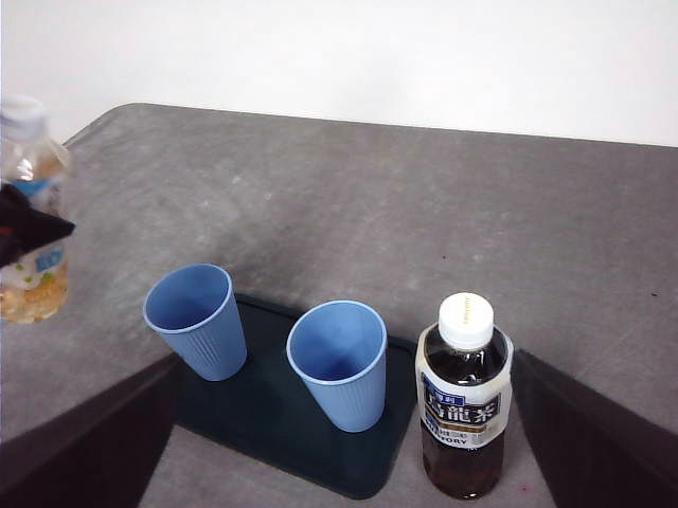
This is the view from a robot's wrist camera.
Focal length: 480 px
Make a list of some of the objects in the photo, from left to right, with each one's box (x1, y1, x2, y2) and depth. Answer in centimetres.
- blue plastic cup: [143, 264, 247, 381], 49.6 cm
- black tray: [178, 295, 415, 500], 47.0 cm
- blue plastic cup: [286, 301, 387, 433], 45.2 cm
- dark brown bottle: [416, 293, 513, 500], 28.3 cm

